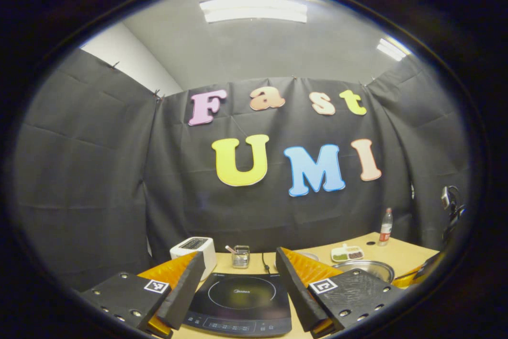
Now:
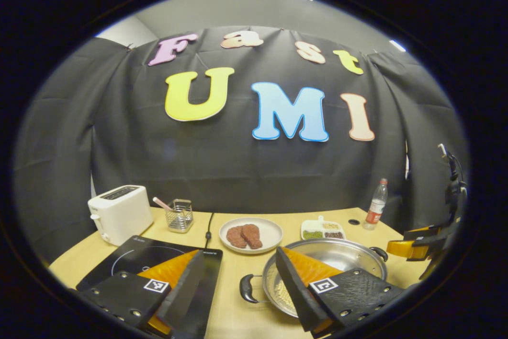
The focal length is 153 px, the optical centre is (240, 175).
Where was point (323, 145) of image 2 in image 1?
[341, 191]
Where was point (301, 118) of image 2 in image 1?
[323, 174]
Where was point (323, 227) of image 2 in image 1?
[347, 251]
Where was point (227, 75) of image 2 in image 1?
[264, 142]
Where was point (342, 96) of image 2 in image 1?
[352, 144]
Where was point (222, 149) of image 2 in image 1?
[268, 205]
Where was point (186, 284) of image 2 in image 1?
on the gripper
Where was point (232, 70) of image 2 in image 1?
[267, 137]
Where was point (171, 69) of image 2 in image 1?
[212, 132]
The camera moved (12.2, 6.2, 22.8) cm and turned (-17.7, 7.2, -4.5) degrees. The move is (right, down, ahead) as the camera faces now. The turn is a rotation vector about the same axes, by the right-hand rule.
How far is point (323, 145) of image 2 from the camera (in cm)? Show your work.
Match in image 1: (341, 191)
Lens distortion: too large to triangulate
Depth by eye ~ 64.8 cm
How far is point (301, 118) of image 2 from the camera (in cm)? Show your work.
Match in image 1: (323, 174)
Lens distortion: too large to triangulate
Depth by eye ~ 63.3 cm
